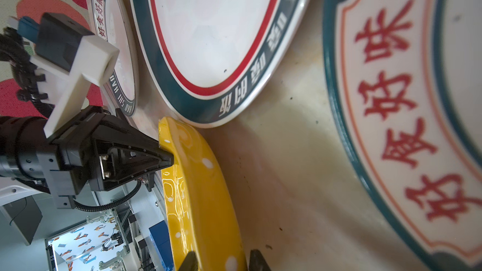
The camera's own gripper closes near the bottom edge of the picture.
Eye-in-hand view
1. vertical offset, wrist-cam image, gripper line to the lettered plate at pixel x=402, y=48
3.5 inches up
2. vertical offset, wrist-cam image, gripper line to the yellow plate at pixel x=203, y=228
0.8 inches up
3. Measure the sideways offset of the yellow plate at pixel x=203, y=228 from the jaws.
0.3 inches to the left
4. Is the lettered plate at pixel x=402, y=48 found on the right side of the jaws from the camera's view? (Y/N)
Y
